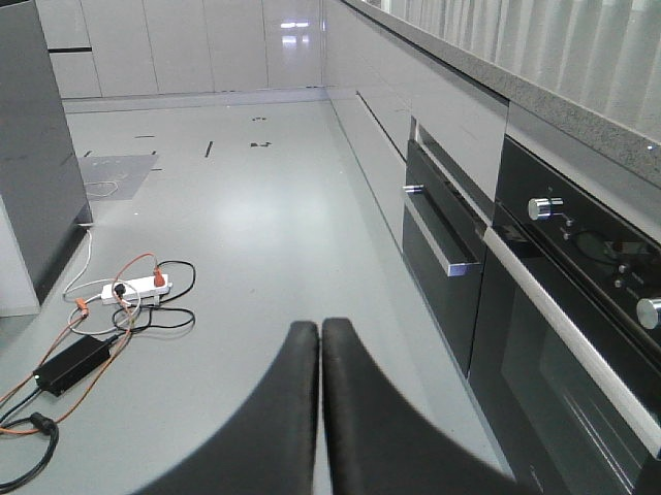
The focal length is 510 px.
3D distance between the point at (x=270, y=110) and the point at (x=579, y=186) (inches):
126
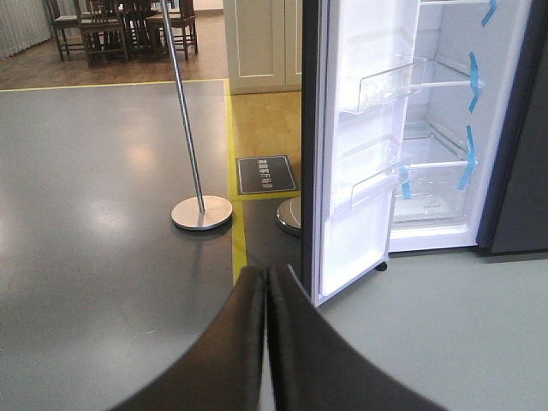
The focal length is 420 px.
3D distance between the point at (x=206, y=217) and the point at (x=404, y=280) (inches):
33
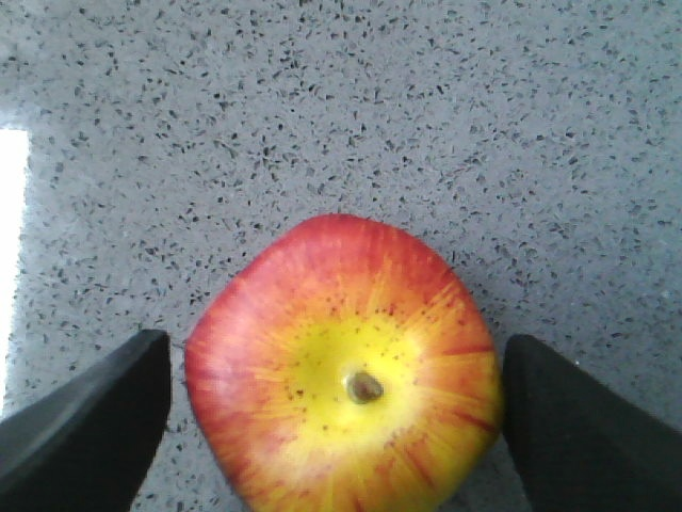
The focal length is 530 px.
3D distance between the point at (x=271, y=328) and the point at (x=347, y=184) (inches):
4
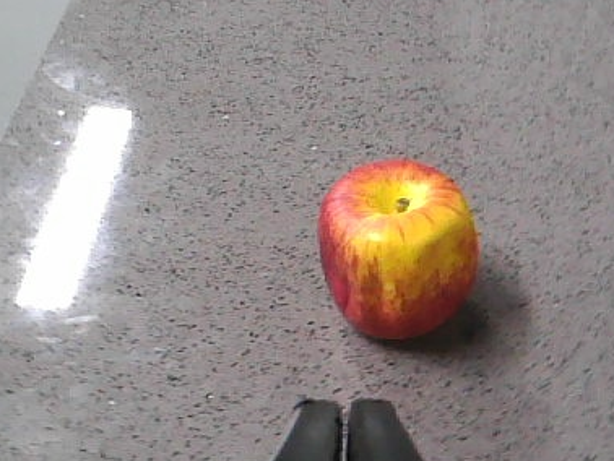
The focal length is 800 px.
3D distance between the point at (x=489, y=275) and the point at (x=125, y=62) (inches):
11
